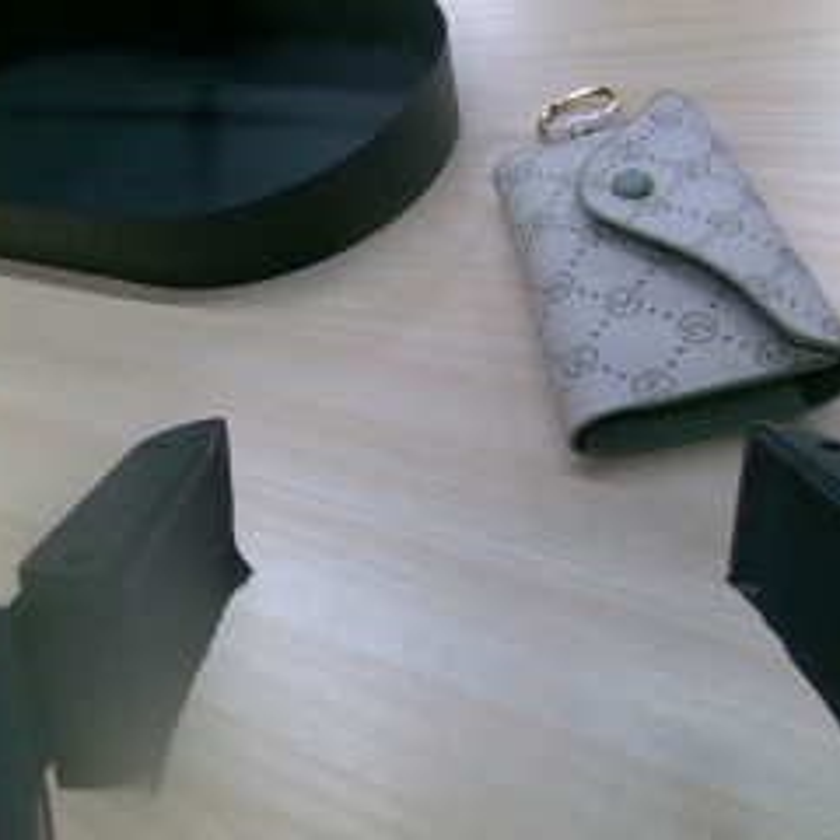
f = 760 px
Input: Width across the grey patterned key pouch at x=698, y=341, please.
Output: ~6.2 centimeters
Input: Can you tell how far the grey patterned key pouch at x=698, y=341 is from the camera?
Output: ~17.0 centimeters
